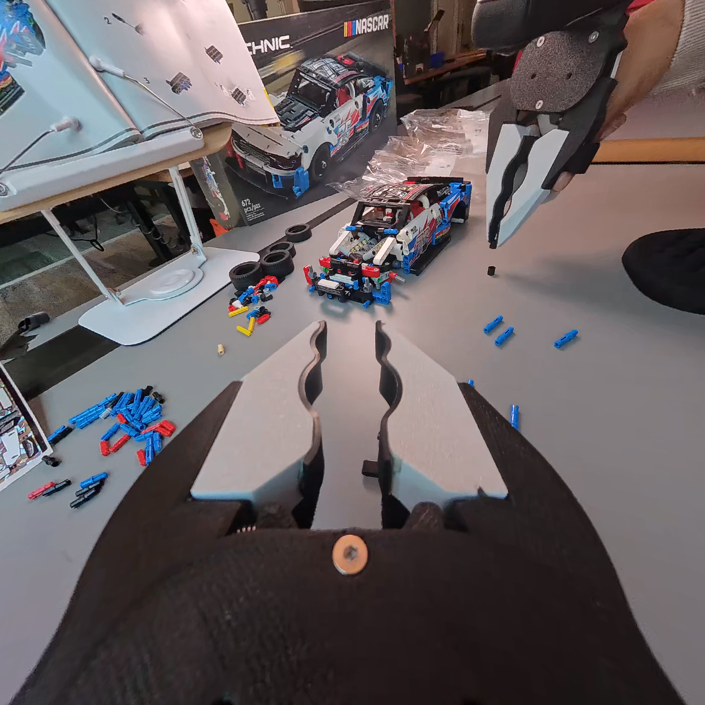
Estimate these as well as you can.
Q1. Please tell me the depth of the surface at (193, 129) as seen from the camera. Use cm. Number only.
A1. 33.9

Q2. How far apart are the surface at (460, 567) and the surface at (399, 5) in real space, point to point (cm)? Number only.
A2. 732.8

Q3. How far away does the surface at (399, 5) sit from the point where this was shot (cm)? Number only.
A3. 473.4

Q4. What's the camera's distance to the surface at (545, 294) (cm)? Number only.
A4. 29.1

Q5. Relative to the camera, is the surface at (6, 271) farther off than the surface at (270, 159)? Yes or no?
A5. yes

